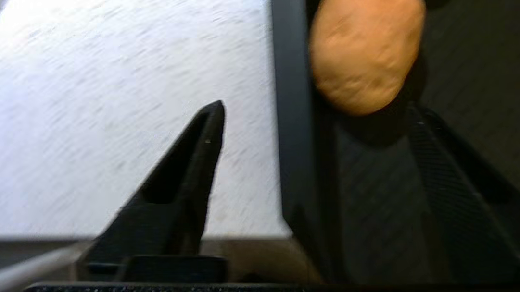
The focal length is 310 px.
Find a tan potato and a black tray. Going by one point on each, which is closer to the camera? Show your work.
Tan potato: at (366, 35), depth ≈ 16.9 cm
Black tray: at (289, 91), depth ≈ 21.2 cm
Comparison: 16.9 < 21.2
Answer: tan potato
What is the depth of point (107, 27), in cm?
27.4
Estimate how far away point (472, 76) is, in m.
0.210
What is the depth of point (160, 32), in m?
0.262
